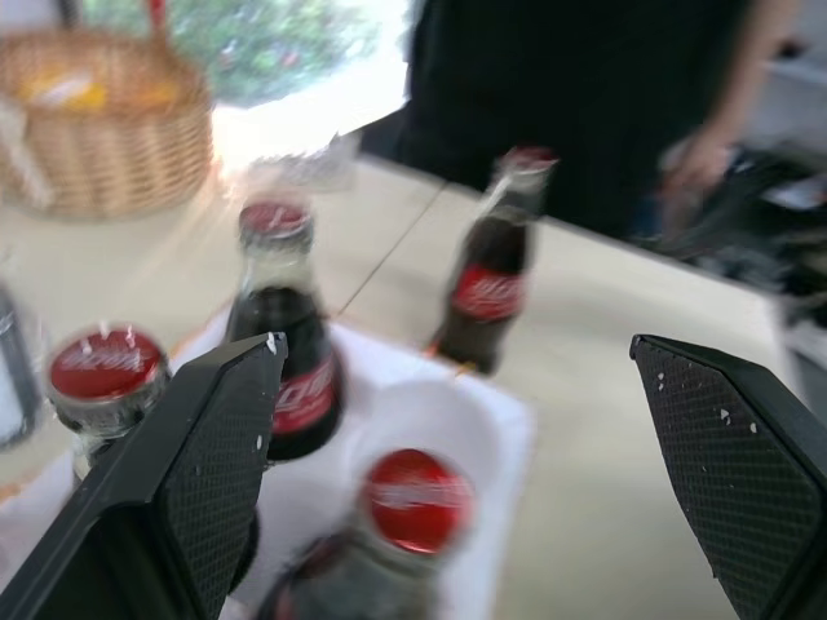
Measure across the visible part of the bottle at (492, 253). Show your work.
Physical size ≈ 4.5 cm
Opposite edges: (462, 244), (530, 266)
Size in pixels = √((530 − 462)² + (266 − 244)²) = 71 px
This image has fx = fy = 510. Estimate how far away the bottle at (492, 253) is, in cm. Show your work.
Depth = focal length × physical size / size in pixels = 510 × 4.5 / 71 = 32.3 cm
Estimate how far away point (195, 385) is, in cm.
7.2
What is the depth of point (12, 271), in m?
0.38
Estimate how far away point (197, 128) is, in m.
0.46
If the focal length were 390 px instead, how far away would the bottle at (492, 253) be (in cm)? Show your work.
Depth = focal length × physical size / size in pixels = 390 × 4.5 / 71 = 24.7 cm
